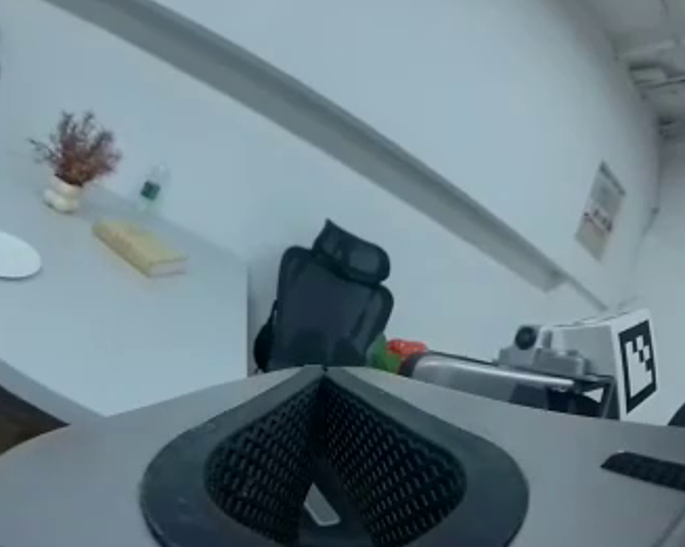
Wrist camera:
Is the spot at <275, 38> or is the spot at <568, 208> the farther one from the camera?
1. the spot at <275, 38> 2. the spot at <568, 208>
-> 2
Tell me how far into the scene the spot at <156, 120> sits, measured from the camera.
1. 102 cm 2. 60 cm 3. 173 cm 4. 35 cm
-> 1
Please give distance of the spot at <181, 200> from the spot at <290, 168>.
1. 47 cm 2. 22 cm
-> 1
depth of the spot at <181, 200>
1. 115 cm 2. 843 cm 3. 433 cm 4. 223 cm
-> 1
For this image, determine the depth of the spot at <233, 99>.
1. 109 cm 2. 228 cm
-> 1
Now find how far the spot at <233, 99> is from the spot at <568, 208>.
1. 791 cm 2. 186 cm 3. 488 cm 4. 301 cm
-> 2
